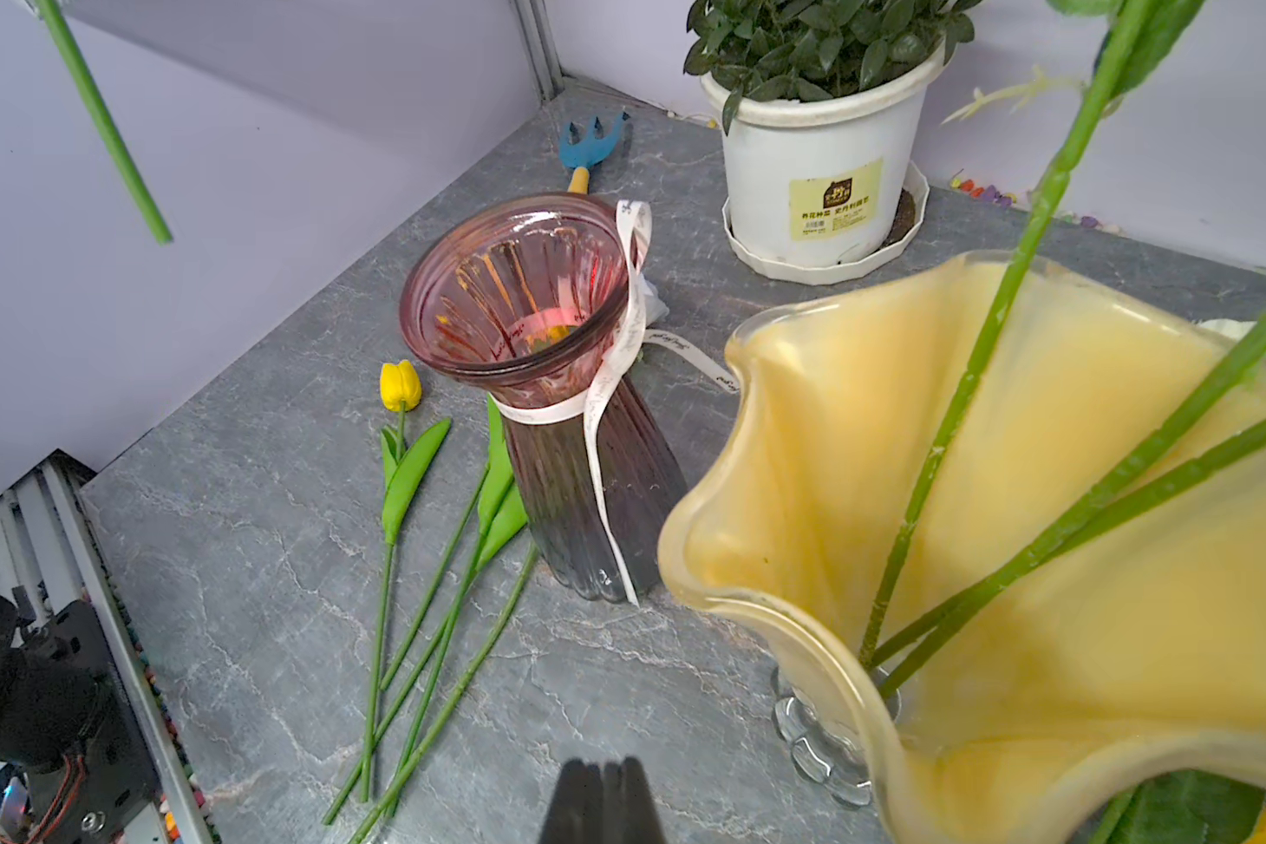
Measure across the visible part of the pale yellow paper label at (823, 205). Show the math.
Physical span ≈ 6.3 cm
Edges: (790, 214), (878, 191)
Apparent span = √((878 - 790)² + (214 - 191)²) = 91 px
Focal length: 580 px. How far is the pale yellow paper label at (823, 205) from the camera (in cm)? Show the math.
Distance from the camera = focal length × physical span / apparent span = 580 × 6.3 / 91 = 40.2 cm
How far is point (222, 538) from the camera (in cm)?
49.4
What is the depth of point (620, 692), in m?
0.351
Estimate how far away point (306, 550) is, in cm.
46.6
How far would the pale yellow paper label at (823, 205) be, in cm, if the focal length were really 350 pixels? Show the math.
Distance from the camera = focal length × physical span / apparent span = 350 × 6.3 / 91 = 24.2 cm
